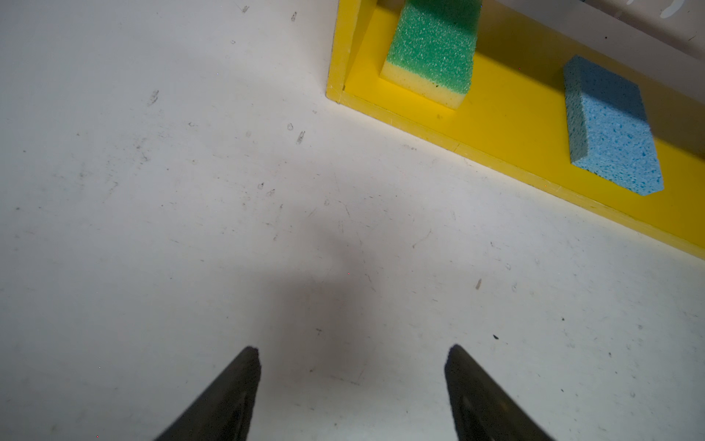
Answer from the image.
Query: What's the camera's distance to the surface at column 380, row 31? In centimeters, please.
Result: About 21.7 centimeters
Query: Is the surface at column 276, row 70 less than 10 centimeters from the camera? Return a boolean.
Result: False
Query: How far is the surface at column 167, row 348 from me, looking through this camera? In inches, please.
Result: About 4.9 inches
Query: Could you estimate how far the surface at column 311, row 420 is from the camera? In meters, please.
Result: About 0.127 meters
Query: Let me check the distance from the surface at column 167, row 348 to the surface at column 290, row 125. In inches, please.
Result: About 5.7 inches
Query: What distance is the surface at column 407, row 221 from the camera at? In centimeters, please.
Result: About 17.6 centimeters
